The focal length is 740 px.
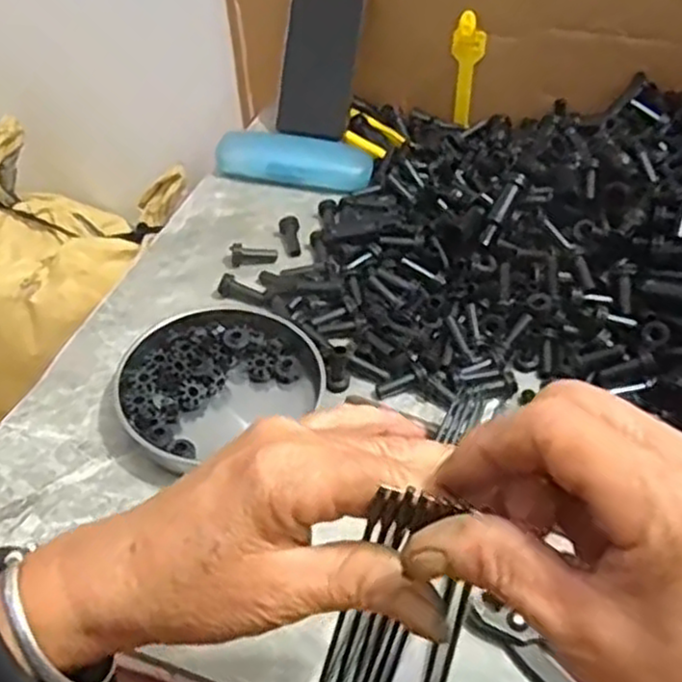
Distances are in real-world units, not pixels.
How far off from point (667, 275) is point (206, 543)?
449 mm

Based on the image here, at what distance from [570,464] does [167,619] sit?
0.444 ft

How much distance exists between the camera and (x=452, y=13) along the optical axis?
29.90 inches

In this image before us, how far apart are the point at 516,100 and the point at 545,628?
0.69 metres

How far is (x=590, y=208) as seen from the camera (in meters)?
0.63

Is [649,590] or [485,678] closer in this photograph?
[649,590]

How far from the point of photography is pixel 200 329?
0.55 meters

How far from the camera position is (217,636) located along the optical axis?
9.44 inches

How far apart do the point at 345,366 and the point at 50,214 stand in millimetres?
633

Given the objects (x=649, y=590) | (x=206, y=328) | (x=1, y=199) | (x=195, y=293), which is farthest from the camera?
(x=1, y=199)

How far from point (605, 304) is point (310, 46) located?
1.397ft

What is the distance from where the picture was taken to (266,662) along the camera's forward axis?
1.353 feet

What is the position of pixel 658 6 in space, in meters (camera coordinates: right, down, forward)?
(0.289, -0.305, 0.678)

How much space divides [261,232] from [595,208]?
29.1 centimetres

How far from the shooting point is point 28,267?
3.137ft

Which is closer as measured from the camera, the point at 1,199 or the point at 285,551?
the point at 285,551

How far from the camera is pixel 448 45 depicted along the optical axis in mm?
781

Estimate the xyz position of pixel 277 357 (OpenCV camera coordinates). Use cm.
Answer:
(-4.7, 1.3, 55.6)

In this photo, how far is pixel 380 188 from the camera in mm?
720

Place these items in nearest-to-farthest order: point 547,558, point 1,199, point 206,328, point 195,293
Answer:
point 547,558 < point 206,328 < point 195,293 < point 1,199

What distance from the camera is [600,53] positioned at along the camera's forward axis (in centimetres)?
73.3

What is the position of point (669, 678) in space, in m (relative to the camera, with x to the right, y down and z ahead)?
(0.081, 0.083, 0.184)
